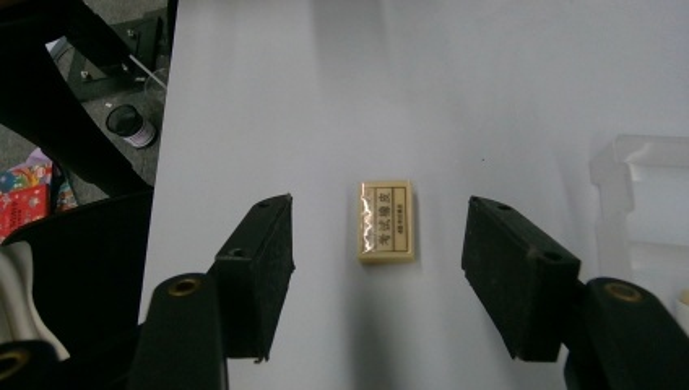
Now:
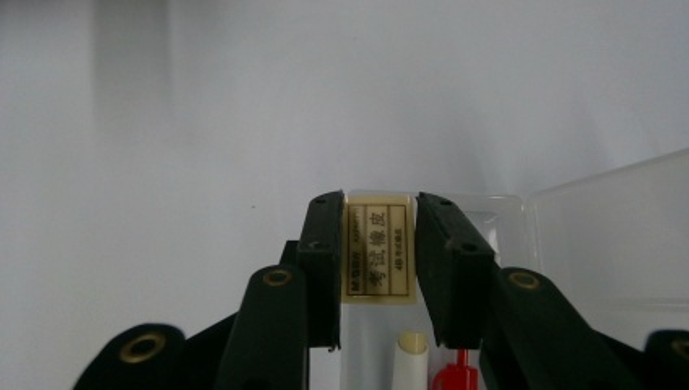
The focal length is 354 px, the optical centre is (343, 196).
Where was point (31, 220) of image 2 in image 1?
[267, 164]
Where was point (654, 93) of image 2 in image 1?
out of view
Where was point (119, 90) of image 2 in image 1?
[336, 53]
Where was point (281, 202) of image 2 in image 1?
[512, 155]
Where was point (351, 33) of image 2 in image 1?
out of view
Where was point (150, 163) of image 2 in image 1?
[372, 116]
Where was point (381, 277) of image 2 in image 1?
moved
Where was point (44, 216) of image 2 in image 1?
[277, 162]
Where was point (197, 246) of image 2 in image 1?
[427, 194]
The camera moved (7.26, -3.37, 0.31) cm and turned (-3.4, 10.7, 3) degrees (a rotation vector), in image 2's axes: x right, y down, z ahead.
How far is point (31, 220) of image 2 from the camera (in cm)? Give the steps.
In image 1: (267, 164)
Lens distortion: small
With the camera's turn undone = (267, 164) rotated by (3.4, -10.7, -3) degrees = (191, 146)
Disparity in x = 191 - 31 = 160 px
Pixels from centre = 191 - 343 = -152 px
Depth = (focal length × move right - pixels from centre × move ahead) / disparity = (354 × 7.26 - (-152) × 0.31) / 160 = (2570.04 - (-47.12)) / 160 = 2617.16 / 160 = 16.4 cm
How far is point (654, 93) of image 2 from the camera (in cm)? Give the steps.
In image 1: out of view, so can't triangulate
Depth ≈ 18.2 cm
